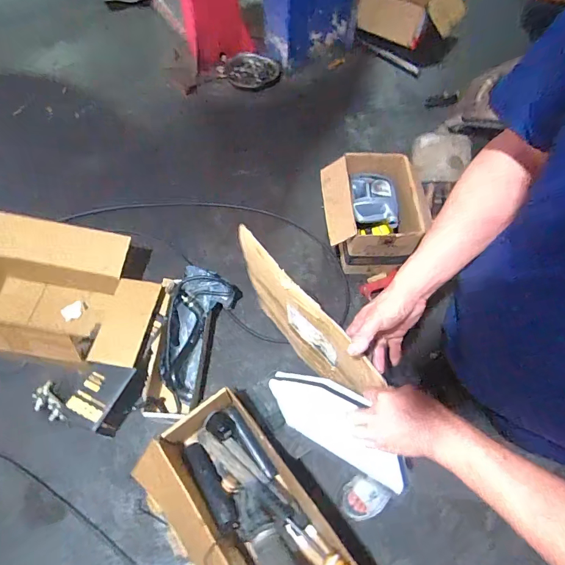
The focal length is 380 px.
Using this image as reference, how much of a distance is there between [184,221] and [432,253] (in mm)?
1465

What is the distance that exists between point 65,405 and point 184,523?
1.855ft

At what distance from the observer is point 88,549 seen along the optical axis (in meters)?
1.227

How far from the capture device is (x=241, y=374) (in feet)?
4.812

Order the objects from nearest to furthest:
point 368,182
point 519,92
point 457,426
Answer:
point 519,92
point 457,426
point 368,182

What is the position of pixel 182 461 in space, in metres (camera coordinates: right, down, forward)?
(-0.330, 0.589, 1.248)

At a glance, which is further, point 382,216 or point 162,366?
point 382,216

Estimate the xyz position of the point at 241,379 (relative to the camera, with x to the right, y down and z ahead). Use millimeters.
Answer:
(-158, 371, 1456)

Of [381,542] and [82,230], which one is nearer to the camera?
[381,542]

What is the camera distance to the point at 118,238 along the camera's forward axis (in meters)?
1.495

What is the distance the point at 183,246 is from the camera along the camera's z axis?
1.758 m

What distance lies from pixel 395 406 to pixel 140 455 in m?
1.125

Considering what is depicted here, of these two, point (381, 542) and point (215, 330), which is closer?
point (381, 542)

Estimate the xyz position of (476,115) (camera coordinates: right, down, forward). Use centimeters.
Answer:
(106.0, -91.4, 207.0)

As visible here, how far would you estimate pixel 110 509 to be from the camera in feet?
4.190

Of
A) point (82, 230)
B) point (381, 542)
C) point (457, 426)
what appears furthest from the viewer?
point (82, 230)

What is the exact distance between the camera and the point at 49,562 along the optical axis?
1.224 meters

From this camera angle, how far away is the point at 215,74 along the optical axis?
246.5 centimetres

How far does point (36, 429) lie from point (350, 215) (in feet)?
4.706

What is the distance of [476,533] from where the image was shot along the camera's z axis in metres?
1.314

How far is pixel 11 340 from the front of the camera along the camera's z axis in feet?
4.092

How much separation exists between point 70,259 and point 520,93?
148.5 centimetres

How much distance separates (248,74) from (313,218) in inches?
48.60
